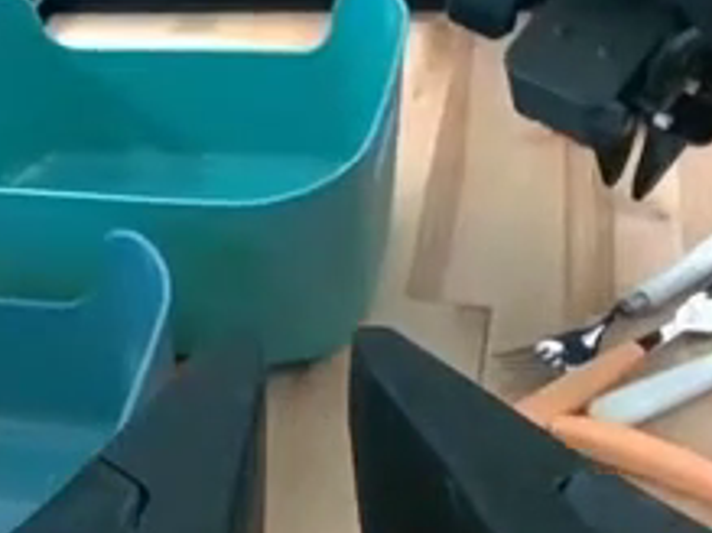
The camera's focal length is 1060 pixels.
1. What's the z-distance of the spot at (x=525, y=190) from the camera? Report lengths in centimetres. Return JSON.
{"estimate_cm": 58.6}
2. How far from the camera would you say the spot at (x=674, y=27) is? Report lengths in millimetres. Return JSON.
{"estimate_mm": 405}
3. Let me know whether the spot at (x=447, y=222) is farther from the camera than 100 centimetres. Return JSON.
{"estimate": false}
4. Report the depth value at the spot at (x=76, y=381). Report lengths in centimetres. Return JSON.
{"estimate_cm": 46.4}
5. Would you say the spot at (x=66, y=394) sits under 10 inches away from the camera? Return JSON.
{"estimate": false}
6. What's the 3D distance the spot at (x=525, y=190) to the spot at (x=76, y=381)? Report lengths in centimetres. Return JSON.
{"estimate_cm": 26.4}
